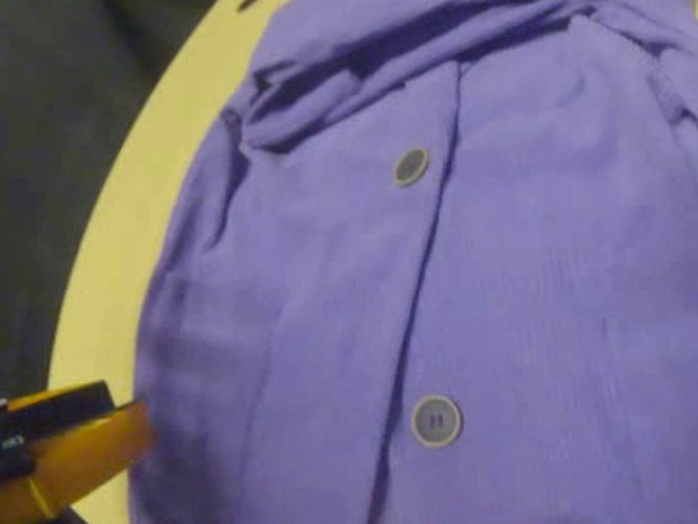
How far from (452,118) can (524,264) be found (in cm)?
10.6

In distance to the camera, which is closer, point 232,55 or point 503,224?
point 503,224

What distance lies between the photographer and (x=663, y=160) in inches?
6.96

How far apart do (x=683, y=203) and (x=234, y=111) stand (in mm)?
328

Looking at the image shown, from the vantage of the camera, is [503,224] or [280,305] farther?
[280,305]

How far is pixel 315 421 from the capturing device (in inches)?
10.13

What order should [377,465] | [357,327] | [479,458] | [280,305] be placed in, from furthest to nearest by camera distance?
[280,305]
[357,327]
[377,465]
[479,458]

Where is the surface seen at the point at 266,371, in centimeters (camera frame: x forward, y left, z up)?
(30.0, 4.8, -6.3)

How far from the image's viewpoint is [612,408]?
162 mm

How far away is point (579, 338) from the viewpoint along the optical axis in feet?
0.594

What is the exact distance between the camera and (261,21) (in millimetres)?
574

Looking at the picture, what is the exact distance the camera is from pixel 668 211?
16.7 cm

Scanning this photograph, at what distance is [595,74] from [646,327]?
5.40 inches

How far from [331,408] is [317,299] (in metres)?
0.063

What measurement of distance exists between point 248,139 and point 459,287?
0.735ft

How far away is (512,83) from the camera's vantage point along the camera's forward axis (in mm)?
263

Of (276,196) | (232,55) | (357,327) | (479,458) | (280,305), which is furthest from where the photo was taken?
(232,55)

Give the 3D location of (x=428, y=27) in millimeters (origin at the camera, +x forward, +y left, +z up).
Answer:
(302, -31, 150)

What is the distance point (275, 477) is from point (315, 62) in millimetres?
257

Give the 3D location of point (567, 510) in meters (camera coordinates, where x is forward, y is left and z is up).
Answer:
(0.160, -0.064, -0.094)

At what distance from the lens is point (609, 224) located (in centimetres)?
18.8

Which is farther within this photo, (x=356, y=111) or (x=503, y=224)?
(x=356, y=111)

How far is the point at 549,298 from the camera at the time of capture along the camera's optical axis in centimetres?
19.6
